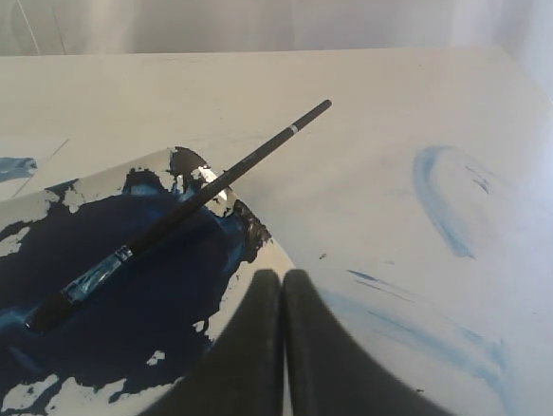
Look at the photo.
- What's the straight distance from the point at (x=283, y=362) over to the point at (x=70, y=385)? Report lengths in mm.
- That's roughly 222 mm.
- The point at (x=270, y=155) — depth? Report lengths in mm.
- Looks like 468 mm.
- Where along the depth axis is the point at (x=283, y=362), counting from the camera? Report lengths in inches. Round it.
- Estimated at 4 in.
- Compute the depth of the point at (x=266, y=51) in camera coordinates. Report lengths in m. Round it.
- Roughly 0.70 m from the viewpoint.
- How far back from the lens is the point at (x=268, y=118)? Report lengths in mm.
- The point at (x=268, y=118) sits about 531 mm away.
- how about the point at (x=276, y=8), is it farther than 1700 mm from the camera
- No
